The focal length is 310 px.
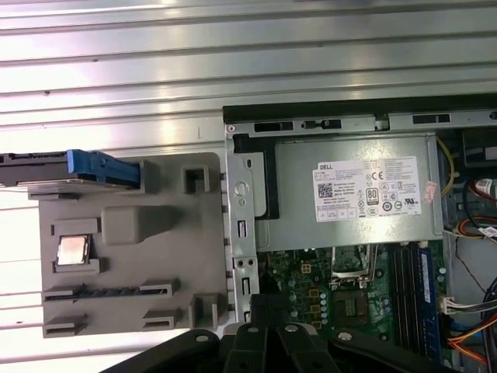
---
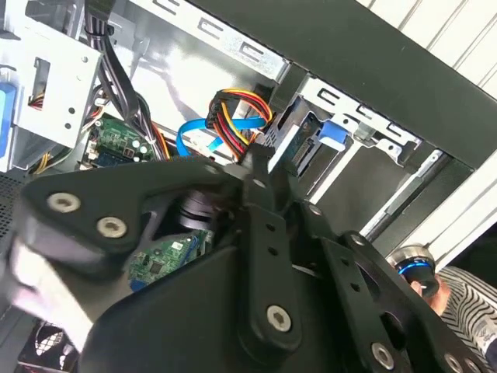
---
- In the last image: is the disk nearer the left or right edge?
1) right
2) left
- 1
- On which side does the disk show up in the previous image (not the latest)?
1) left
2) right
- 1
